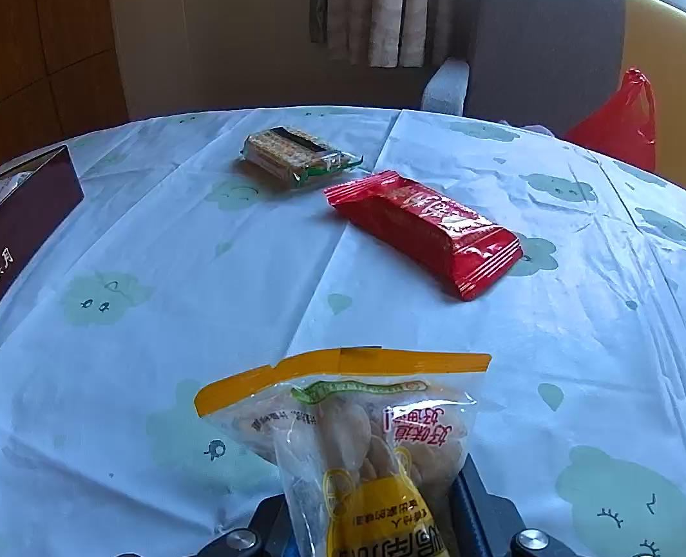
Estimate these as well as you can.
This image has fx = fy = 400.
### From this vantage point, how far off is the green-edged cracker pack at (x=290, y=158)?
282 millimetres

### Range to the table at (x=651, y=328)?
163 millimetres

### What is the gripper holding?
a clear snack bag with an orange top edge

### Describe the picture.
A gripper holds a clear and yellow snack bag over a table with a pale, cloud-patterned cover, where a red packet, a pack of crackers and a dark box also sit.

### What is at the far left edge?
a dark box

